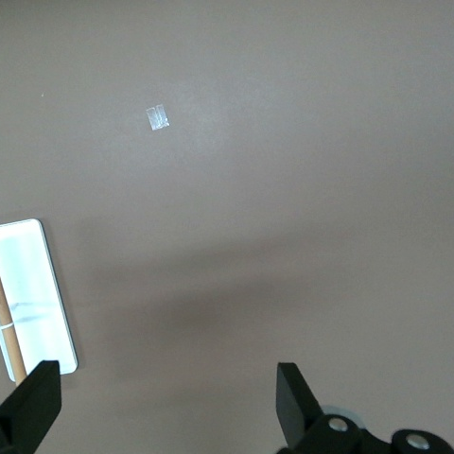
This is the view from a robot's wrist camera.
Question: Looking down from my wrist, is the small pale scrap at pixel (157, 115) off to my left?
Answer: yes

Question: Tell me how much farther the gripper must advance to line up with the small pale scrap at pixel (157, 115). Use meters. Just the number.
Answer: 0.36

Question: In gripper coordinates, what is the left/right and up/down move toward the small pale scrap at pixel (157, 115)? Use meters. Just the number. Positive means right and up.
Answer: [-0.04, 0.19]

